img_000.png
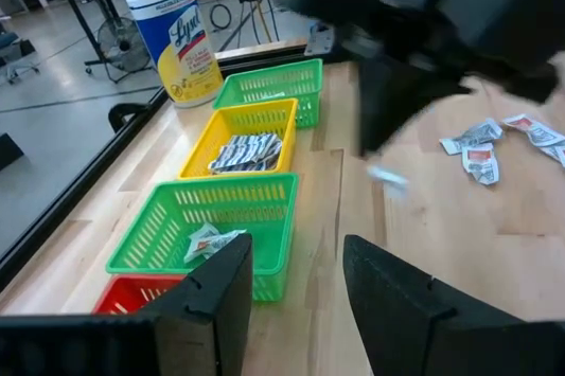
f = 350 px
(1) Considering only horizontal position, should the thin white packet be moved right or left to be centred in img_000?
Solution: left
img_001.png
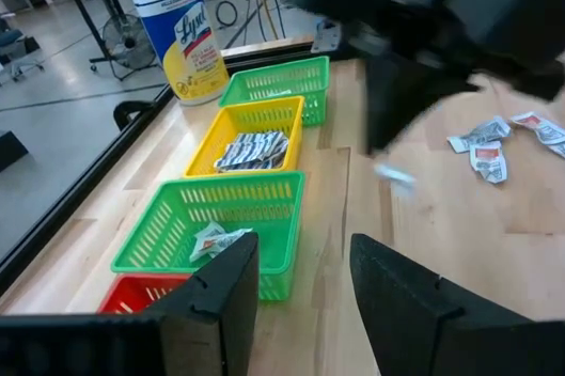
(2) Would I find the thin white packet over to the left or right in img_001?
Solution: right
